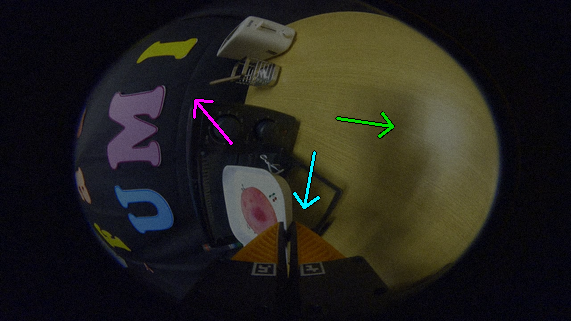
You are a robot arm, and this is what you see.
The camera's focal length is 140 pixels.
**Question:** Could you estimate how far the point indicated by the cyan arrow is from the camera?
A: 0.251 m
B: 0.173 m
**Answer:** A

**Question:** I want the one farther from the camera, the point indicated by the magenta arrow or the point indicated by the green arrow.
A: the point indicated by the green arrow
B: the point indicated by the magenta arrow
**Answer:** B

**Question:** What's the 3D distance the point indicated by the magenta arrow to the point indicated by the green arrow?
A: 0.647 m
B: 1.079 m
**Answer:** A

